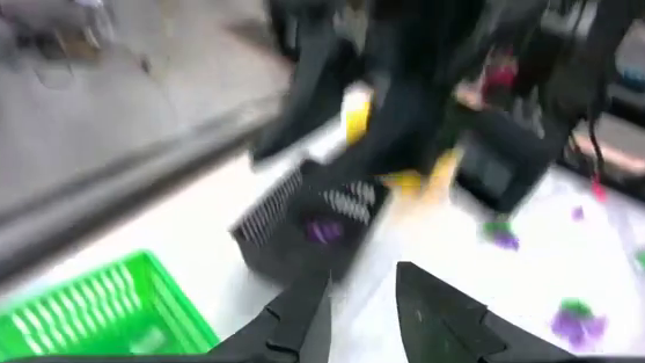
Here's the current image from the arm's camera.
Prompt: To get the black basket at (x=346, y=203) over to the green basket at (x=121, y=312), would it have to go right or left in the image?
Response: Left

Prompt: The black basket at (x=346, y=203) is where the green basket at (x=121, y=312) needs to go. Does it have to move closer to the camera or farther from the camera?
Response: Farther

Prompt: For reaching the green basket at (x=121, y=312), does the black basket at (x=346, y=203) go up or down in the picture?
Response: Down

